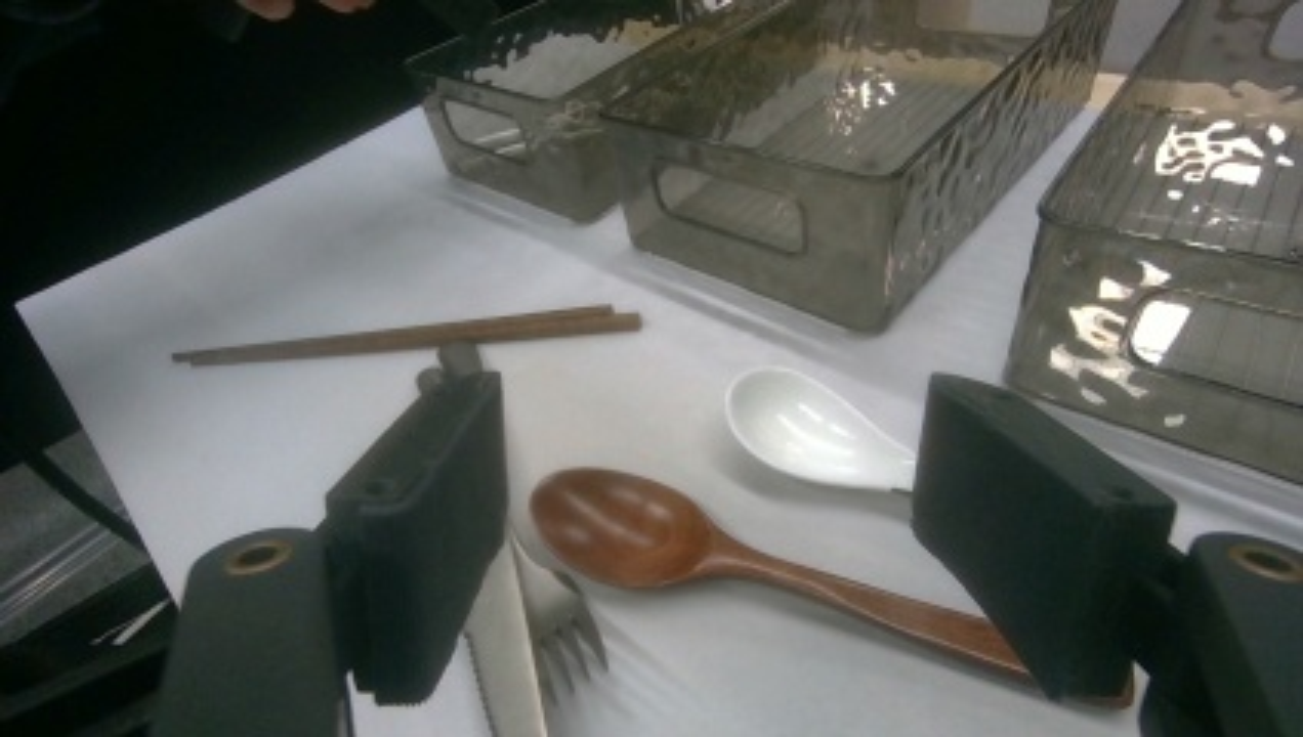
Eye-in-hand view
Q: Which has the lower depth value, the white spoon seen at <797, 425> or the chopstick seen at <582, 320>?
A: the white spoon
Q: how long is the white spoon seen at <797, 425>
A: approximately 2.6 inches
